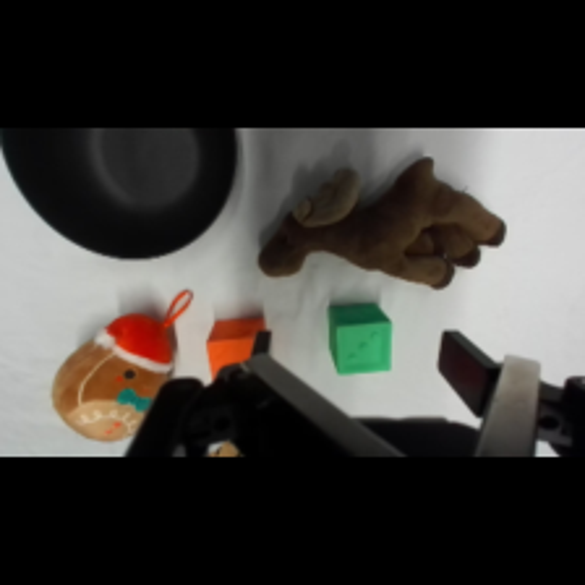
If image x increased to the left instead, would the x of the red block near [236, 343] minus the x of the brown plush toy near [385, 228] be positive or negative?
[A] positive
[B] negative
A
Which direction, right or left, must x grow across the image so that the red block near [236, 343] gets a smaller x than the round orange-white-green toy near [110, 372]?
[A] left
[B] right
A
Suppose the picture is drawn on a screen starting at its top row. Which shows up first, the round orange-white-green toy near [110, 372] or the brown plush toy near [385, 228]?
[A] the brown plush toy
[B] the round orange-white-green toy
A
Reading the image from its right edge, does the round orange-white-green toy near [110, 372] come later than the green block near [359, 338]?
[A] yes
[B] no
A
